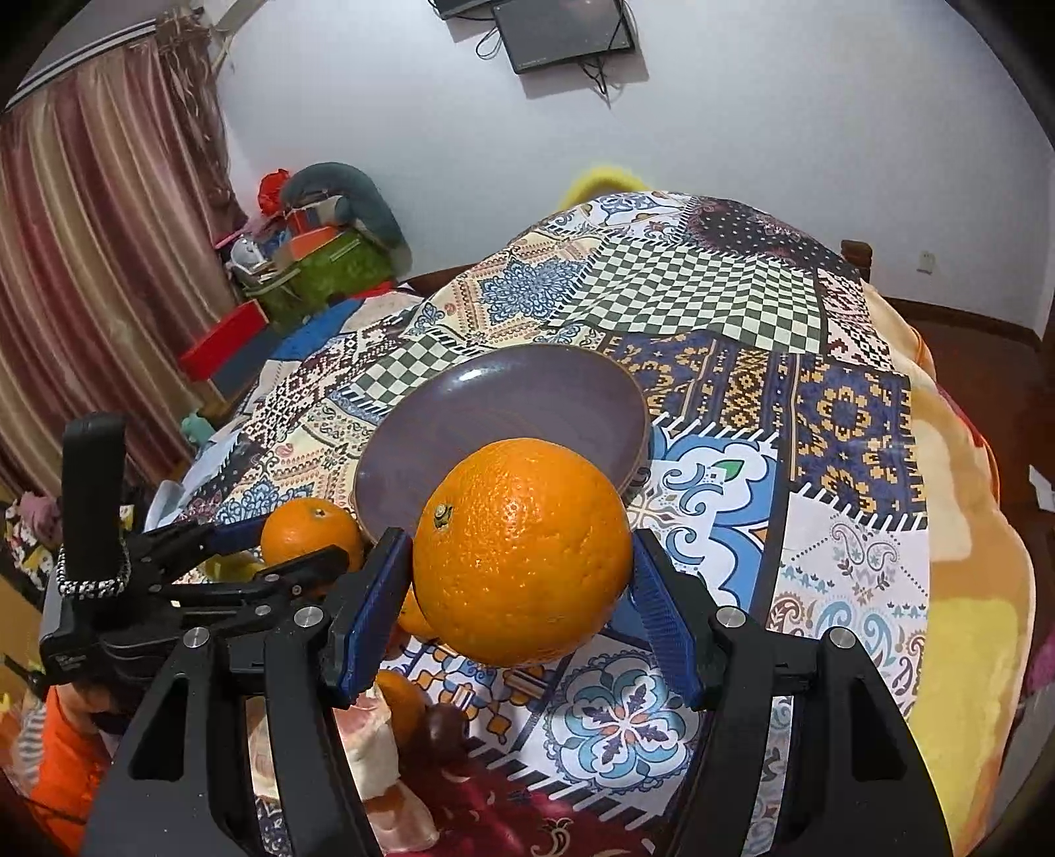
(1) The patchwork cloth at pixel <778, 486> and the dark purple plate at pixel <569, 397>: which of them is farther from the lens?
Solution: My answer is the dark purple plate.
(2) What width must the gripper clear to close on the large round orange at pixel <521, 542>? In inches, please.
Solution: About 2.3 in, judging by the image.
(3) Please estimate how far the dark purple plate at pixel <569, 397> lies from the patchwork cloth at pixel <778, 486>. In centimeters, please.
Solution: Somewhere around 14.8 cm.
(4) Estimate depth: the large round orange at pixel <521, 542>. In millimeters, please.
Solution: It's 90 mm away.
